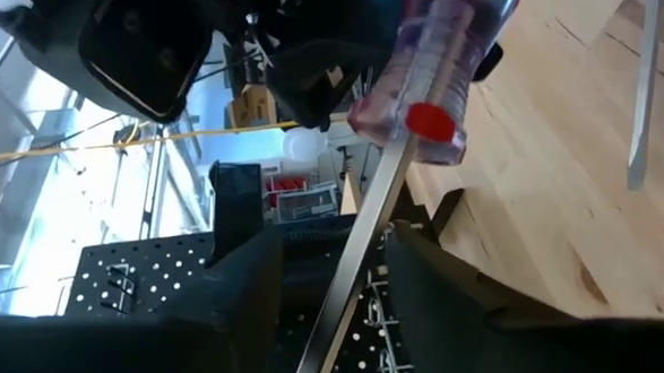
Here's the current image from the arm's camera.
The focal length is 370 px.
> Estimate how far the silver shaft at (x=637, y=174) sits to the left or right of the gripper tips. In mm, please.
Right by 171 millimetres
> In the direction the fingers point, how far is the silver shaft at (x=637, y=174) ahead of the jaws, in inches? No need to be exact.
About 4 inches
